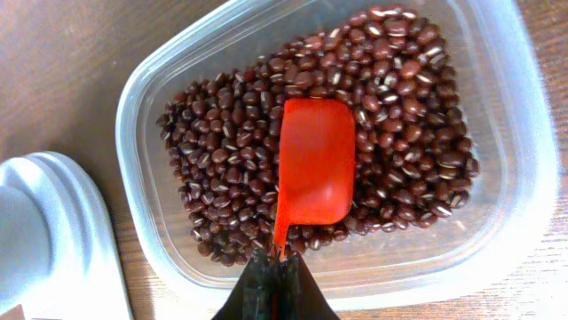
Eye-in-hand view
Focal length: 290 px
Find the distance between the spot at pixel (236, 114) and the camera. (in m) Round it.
The spot at pixel (236, 114) is at a depth of 0.14 m.
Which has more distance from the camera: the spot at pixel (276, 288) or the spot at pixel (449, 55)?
Ranking the spot at pixel (449, 55) and the spot at pixel (276, 288) by depth, the farther comes out as the spot at pixel (449, 55).
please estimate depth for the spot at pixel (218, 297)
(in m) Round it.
The distance between the lens and the spot at pixel (218, 297) is 0.12 m.
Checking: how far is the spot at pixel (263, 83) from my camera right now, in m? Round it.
From the look of it, the spot at pixel (263, 83) is 0.14 m from the camera.
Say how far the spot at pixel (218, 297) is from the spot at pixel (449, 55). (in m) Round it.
The estimated distance from the spot at pixel (449, 55) to the spot at pixel (218, 297) is 0.13 m.
